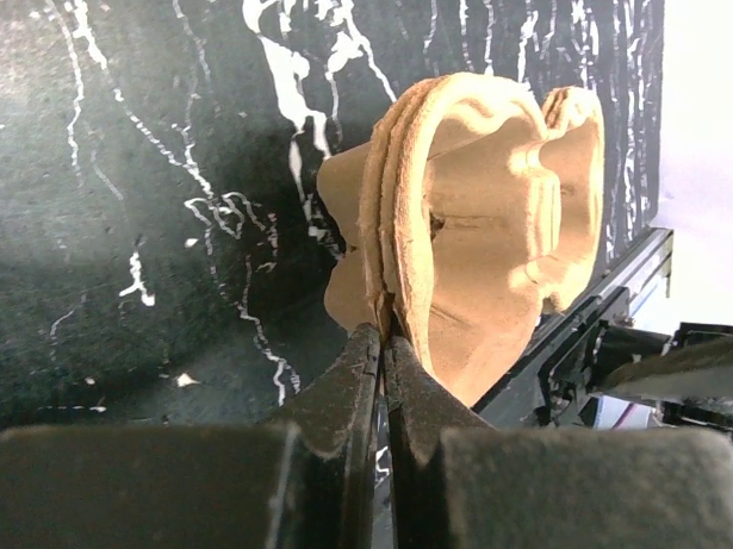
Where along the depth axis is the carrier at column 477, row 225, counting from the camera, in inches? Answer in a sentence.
The picture puts the carrier at column 477, row 225 at a depth of 8.0 inches.
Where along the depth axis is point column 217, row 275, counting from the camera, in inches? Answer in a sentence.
The picture puts point column 217, row 275 at a depth of 6.6 inches.
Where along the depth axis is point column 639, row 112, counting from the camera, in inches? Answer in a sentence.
The picture puts point column 639, row 112 at a depth of 19.5 inches.
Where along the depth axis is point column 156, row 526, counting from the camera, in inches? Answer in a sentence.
The picture puts point column 156, row 526 at a depth of 1.2 inches.
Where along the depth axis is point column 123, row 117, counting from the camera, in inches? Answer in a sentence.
The picture puts point column 123, row 117 at a depth of 5.5 inches.
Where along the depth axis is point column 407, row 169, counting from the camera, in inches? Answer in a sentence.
The picture puts point column 407, row 169 at a depth of 5.1 inches.
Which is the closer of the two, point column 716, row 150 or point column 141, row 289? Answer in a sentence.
Of point column 716, row 150 and point column 141, row 289, nearest the camera position is point column 141, row 289.
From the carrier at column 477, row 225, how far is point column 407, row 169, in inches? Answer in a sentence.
Measured point to point, the carrier at column 477, row 225 and point column 407, row 169 are 3.3 inches apart.
